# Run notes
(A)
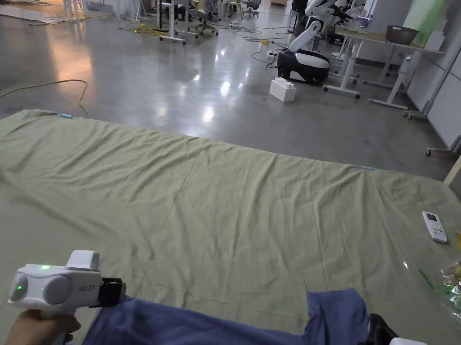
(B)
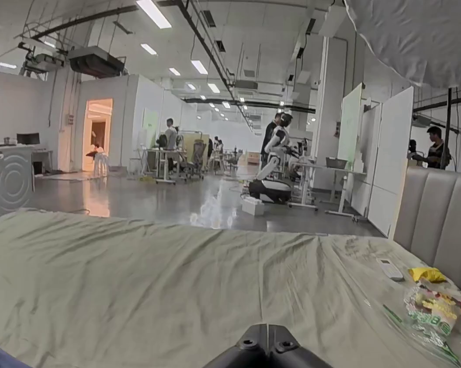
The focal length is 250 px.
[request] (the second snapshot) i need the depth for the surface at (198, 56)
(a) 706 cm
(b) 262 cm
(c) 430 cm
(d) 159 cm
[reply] (a)
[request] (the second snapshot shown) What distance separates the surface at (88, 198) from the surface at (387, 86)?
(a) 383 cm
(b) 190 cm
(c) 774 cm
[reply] (c)
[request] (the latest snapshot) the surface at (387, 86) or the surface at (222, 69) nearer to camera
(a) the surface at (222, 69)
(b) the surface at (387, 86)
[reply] (b)
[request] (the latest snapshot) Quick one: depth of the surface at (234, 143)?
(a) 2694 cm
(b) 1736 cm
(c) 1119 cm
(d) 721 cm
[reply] (d)
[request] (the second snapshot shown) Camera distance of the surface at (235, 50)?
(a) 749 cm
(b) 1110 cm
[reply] (a)
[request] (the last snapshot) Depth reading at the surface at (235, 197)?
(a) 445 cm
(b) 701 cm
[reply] (a)
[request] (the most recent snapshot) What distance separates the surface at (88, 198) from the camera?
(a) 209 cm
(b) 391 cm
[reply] (b)
